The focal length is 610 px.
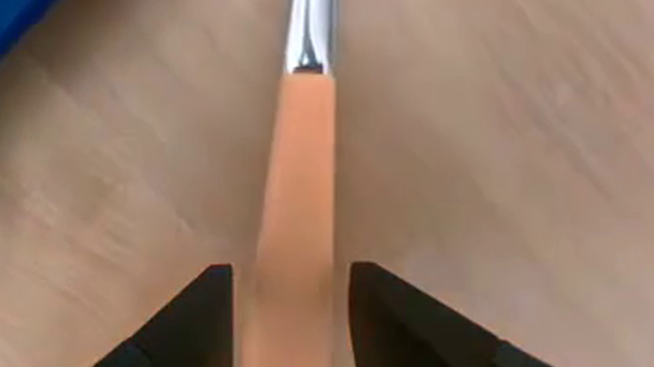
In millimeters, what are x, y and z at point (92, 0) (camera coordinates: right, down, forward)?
(-46, -36, 112)

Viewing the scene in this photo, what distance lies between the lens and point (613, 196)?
0.122 m

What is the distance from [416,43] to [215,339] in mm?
69

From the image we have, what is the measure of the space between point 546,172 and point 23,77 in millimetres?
103

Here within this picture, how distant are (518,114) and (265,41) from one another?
4.9 centimetres

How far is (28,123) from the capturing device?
114 millimetres

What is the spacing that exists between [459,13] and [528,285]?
53 millimetres

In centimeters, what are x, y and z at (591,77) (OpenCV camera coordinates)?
(4.8, -2.0, 11.9)

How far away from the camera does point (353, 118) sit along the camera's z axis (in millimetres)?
117

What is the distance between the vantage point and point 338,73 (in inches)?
4.54

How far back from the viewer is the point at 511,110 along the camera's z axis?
119mm

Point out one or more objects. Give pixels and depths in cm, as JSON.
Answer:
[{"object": "fork", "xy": [297, 218], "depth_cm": 11.1}]

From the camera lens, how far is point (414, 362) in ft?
0.256

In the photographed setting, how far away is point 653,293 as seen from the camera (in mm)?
125

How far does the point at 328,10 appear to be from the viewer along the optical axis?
11.4 centimetres
